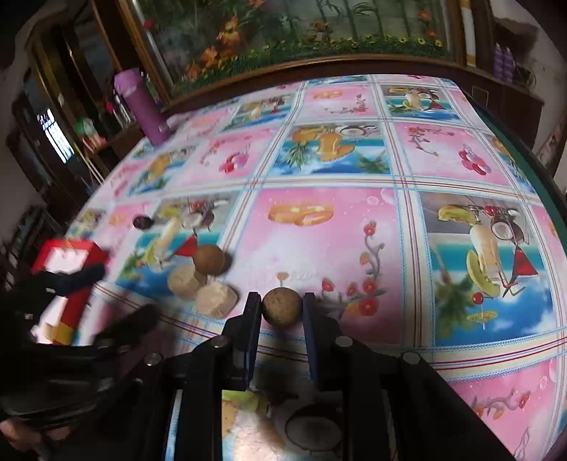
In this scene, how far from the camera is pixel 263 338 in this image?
0.12 meters

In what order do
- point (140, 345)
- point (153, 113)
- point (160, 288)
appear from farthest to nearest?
point (153, 113) > point (160, 288) > point (140, 345)

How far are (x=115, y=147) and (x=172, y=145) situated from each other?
1444 mm

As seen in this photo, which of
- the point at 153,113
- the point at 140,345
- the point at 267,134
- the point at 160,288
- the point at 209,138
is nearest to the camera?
the point at 140,345

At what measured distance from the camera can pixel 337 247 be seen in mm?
154

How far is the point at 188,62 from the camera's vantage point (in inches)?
39.70

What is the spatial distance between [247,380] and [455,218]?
0.584 ft

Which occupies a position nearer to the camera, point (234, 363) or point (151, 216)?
point (234, 363)

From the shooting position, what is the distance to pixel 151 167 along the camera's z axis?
0.37 meters

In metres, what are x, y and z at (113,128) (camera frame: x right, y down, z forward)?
(-1.304, -0.810, 1.234)

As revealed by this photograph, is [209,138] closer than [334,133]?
No

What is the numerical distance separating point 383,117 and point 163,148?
1.425 feet

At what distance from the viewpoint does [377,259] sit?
0.458 ft

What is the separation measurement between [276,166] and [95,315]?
0.862 feet

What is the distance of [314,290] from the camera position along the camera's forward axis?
13.7 centimetres

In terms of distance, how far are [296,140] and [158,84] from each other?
140.3cm

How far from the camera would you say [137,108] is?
0.39 meters

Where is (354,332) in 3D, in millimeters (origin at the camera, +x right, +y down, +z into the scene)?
(41, 57, 113)

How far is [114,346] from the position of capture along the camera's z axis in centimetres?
8.4

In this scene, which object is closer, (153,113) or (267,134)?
(267,134)

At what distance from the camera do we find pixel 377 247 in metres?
0.14

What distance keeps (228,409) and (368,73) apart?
1279 mm

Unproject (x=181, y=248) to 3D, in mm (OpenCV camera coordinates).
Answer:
(-95, 16, 194)
